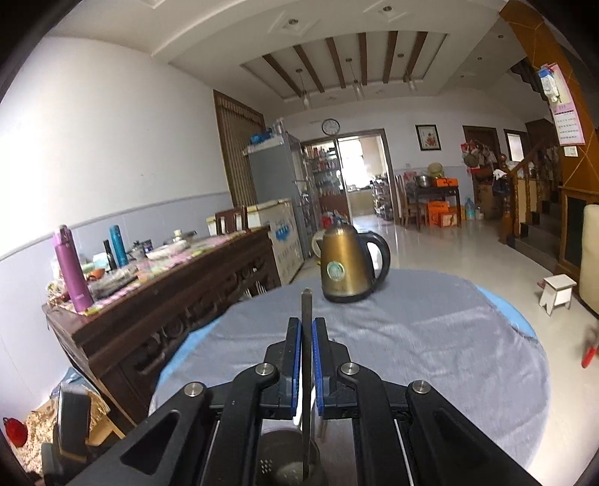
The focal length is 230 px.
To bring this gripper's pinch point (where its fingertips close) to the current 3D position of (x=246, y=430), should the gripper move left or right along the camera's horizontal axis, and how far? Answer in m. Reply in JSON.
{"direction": "left", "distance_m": 0.017}

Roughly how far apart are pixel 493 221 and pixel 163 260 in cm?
491.6

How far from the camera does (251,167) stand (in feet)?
9.70

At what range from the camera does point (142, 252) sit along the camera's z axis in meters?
1.01

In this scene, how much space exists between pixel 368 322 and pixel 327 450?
1.081 feet

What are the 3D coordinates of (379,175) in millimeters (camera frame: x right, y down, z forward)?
(1557, -1801, 4294)

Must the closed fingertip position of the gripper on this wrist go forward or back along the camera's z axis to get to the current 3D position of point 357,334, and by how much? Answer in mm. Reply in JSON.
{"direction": "forward", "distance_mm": 353}

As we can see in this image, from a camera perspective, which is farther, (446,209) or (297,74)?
(446,209)

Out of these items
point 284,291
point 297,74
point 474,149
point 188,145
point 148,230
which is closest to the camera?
point 284,291

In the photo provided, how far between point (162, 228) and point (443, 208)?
4.12 metres

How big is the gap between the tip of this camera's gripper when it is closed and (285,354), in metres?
0.04

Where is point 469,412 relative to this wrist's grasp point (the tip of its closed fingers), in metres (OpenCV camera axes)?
(0.243, 0.181, 0.088)

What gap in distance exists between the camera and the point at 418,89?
298.9 cm

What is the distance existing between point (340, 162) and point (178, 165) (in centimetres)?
336.8

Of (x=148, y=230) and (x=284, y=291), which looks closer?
(x=284, y=291)

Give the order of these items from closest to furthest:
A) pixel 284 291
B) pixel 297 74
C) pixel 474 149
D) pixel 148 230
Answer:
pixel 284 291
pixel 148 230
pixel 297 74
pixel 474 149

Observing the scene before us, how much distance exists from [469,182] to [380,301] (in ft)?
15.30

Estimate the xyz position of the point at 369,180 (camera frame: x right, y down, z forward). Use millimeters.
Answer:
(1363, -1733, 4404)

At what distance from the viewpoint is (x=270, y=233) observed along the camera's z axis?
2077 mm

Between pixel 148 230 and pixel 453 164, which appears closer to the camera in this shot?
pixel 148 230

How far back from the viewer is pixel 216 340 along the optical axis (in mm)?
550

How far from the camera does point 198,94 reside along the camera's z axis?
6.187 feet

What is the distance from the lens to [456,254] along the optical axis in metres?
2.26

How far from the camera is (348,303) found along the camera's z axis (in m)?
0.62

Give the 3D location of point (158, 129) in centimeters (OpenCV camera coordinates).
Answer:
(-124.9, -116.4, 144.9)

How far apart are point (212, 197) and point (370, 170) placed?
3.37 meters

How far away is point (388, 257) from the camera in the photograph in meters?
0.59
